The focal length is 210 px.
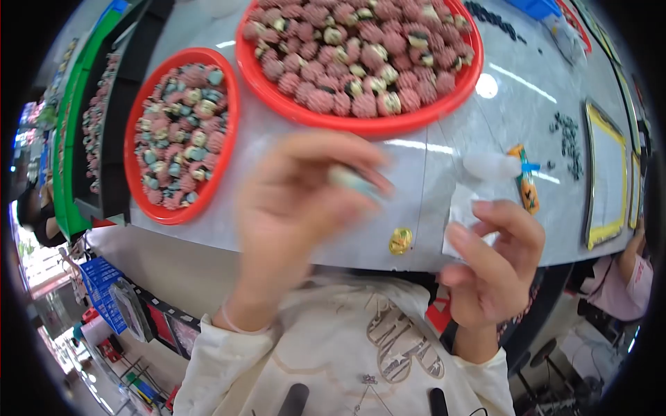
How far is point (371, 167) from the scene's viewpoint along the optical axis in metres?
0.106

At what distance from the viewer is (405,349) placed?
0.188 metres

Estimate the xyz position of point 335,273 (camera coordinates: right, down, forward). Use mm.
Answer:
(-3, 110, 338)

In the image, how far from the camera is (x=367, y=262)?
0.194 metres

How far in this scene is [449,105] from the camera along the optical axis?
138 millimetres

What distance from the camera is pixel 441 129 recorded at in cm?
16.9

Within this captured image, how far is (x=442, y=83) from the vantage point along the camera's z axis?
0.441 feet

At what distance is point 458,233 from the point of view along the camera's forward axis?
0.303ft

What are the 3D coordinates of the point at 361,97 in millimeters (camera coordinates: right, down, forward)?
(19, -83, 147)

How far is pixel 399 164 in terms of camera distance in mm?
175

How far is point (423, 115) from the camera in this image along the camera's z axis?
0.142 m
